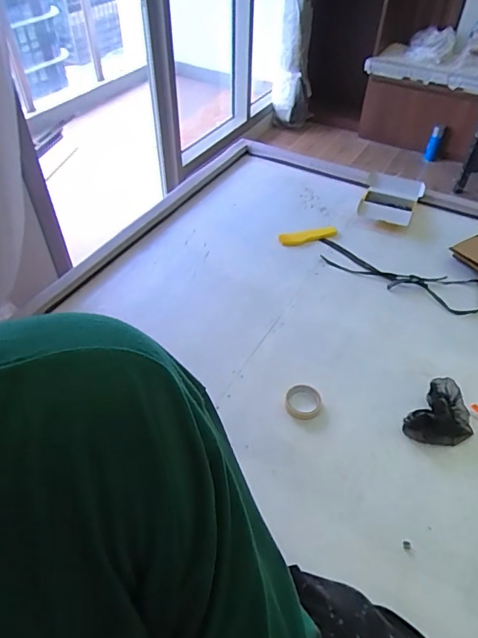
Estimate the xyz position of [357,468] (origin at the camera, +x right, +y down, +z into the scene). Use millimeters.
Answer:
(263, 331, 1007)

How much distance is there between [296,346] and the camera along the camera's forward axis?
1.278 m

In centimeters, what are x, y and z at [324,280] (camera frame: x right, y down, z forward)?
(27.7, -12.6, 147.5)

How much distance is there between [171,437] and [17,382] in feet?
0.226

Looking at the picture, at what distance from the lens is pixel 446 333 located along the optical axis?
1296mm

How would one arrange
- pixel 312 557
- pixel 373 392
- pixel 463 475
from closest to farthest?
pixel 312 557 < pixel 463 475 < pixel 373 392

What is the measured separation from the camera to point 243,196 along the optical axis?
1.825m

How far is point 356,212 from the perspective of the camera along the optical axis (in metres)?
1.687

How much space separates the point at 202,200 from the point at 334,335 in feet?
2.669

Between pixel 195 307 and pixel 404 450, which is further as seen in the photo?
pixel 195 307

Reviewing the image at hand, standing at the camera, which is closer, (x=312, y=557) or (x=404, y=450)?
(x=312, y=557)

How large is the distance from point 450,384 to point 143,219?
3.725ft

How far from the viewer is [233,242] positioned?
158.4cm

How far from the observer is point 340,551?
0.909 m

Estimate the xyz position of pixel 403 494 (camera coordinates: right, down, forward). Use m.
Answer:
(0.352, 0.376, 0.972)

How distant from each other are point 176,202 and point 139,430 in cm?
165.4

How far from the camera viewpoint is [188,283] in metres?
1.435

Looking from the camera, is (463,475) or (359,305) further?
(359,305)

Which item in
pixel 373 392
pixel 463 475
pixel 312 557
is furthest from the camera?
pixel 373 392

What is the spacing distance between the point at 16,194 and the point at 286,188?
3.280 feet

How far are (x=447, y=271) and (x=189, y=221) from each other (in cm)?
89.4

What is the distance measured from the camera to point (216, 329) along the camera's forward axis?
1316mm

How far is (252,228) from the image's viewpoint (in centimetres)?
166.0
